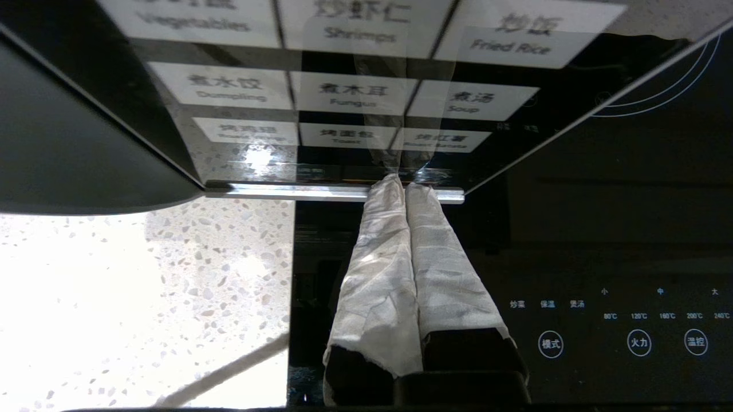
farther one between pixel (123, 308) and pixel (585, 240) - pixel (585, 240)
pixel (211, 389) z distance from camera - 15.9 cm
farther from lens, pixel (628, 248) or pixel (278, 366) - pixel (628, 248)
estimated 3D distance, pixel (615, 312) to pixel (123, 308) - 23.0 cm
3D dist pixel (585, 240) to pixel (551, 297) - 3.6 cm
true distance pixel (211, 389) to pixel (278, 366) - 2.9 cm
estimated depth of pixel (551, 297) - 18.3 cm
